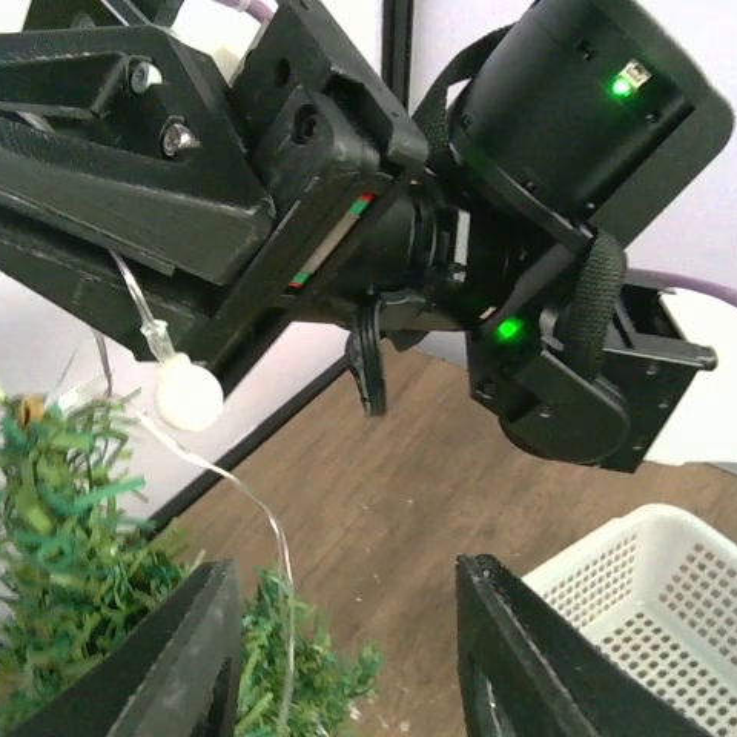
Give me the fingertip distance to the white bulb at (189, 390). Tell me briefly.

From the end effector fingertips to the white bulb at (189, 390) it is 6.2 centimetres.

